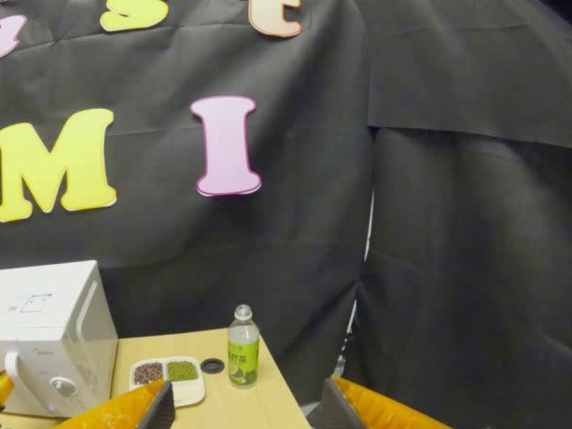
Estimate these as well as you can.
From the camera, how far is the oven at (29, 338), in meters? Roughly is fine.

0.27 meters

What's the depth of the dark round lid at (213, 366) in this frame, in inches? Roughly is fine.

22 inches

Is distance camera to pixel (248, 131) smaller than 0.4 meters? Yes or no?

No

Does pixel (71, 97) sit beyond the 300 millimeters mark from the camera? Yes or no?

Yes

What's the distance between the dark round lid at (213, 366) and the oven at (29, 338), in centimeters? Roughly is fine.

42 centimeters

